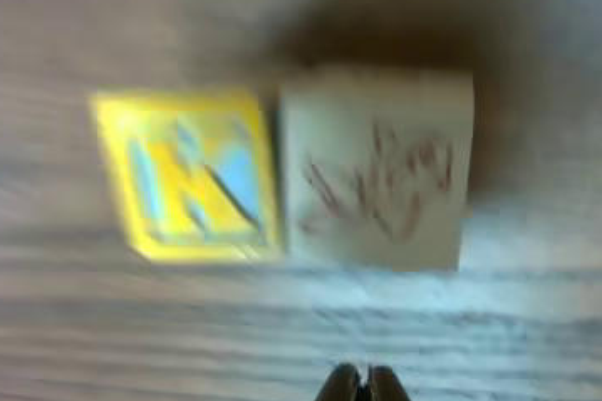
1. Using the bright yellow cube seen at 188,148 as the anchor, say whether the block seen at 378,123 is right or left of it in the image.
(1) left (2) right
2
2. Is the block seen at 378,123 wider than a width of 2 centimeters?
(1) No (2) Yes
2
